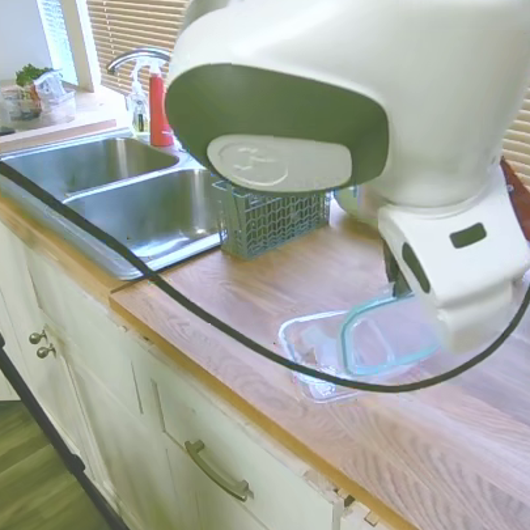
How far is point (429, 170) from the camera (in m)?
0.273
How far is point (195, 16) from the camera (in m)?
0.245
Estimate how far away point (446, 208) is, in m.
0.300
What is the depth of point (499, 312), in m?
0.332
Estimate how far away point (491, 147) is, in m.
0.273
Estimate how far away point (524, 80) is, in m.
0.231
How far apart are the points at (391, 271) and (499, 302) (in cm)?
15.6
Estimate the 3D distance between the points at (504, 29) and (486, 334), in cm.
21.4
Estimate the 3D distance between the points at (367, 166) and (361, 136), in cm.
2.3
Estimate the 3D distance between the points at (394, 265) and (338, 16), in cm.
27.8
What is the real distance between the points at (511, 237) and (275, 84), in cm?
16.8
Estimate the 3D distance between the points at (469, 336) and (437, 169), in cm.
13.0
